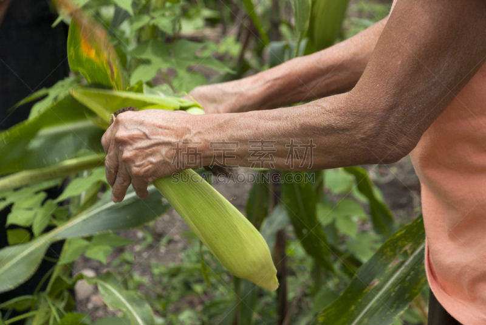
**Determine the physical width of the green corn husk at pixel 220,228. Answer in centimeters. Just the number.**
5.8

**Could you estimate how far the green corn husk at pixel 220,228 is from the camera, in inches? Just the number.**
25.6

